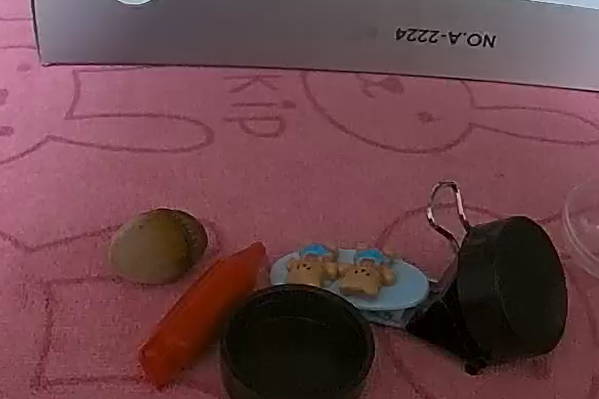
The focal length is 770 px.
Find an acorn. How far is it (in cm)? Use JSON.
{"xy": [158, 245], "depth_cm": 18.8}
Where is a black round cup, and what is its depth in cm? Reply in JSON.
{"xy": [296, 355], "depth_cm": 17.0}
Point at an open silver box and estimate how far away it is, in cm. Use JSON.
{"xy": [393, 38], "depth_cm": 26.5}
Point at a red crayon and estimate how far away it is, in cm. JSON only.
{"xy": [201, 311], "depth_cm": 17.5}
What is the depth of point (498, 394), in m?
0.171
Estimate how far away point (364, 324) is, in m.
0.172
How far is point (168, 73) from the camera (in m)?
0.276
